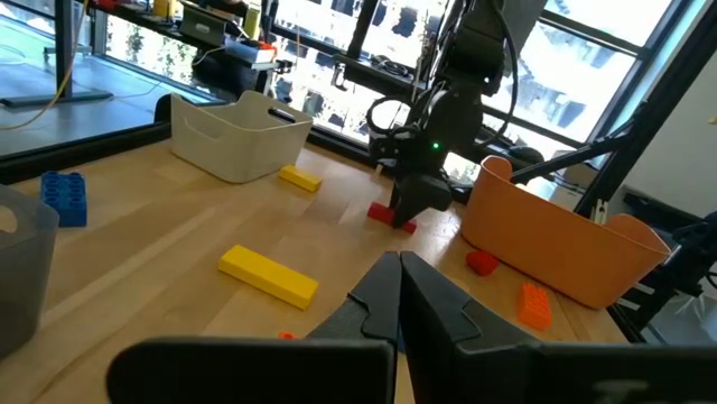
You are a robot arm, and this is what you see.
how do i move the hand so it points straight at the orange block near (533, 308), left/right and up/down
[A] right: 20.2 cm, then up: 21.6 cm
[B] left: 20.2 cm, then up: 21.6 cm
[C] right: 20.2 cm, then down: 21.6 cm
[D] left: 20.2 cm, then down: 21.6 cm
C
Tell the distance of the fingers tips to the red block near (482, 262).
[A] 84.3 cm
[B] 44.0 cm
B
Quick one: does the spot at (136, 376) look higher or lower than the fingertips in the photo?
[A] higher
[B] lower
B
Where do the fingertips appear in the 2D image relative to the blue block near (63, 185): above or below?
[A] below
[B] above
A
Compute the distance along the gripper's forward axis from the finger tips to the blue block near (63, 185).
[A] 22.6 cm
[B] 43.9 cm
A
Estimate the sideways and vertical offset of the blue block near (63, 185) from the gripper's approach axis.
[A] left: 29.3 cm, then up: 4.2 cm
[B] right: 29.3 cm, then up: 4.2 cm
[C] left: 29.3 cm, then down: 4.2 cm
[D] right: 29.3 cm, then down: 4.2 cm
C
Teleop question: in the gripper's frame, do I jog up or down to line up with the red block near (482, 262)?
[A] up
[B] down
B
